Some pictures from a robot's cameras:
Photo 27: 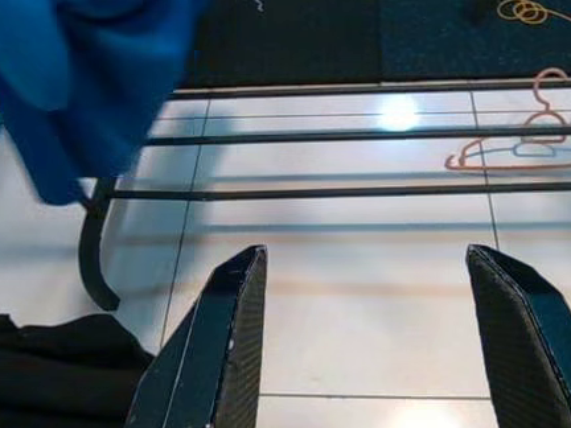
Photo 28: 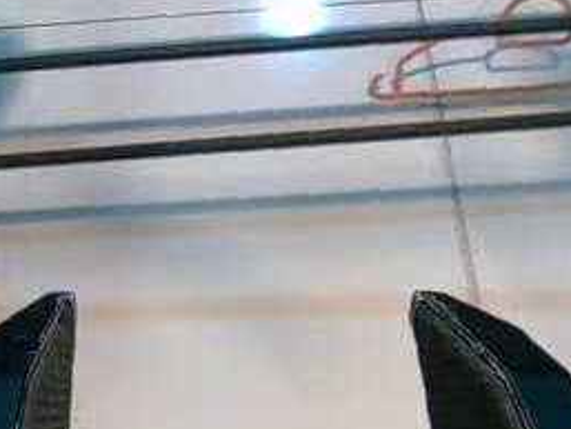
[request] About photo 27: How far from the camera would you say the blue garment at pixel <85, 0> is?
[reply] 41.8 centimeters
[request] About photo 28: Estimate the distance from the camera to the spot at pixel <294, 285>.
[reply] 90.6 centimeters
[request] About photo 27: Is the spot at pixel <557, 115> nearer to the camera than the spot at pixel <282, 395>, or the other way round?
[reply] the spot at pixel <282, 395>
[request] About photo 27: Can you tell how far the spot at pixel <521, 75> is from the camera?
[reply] 106.7 centimeters
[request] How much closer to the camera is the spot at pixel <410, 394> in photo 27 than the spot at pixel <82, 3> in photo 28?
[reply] 26.2 centimeters
